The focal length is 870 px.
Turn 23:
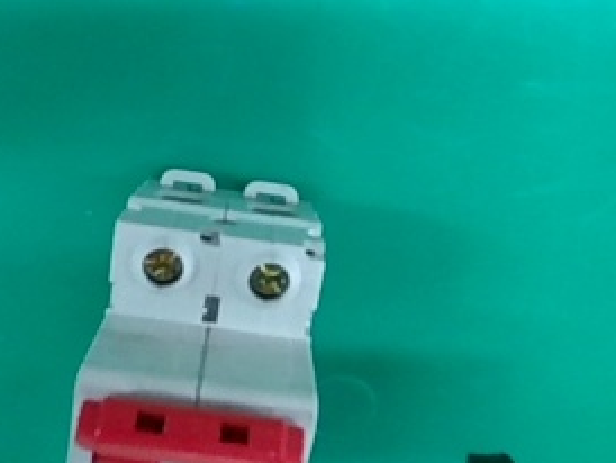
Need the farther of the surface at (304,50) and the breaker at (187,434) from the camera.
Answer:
the surface at (304,50)
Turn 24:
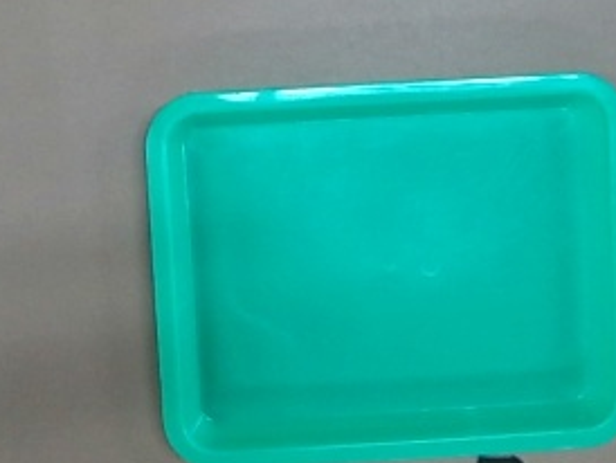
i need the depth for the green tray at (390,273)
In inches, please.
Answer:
about 25 in
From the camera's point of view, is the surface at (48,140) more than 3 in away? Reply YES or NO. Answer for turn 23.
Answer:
YES
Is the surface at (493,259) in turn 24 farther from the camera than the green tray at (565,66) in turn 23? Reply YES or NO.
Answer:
YES
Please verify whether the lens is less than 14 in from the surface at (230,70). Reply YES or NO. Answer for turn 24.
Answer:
NO
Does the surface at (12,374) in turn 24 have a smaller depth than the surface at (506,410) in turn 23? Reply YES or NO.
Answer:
NO
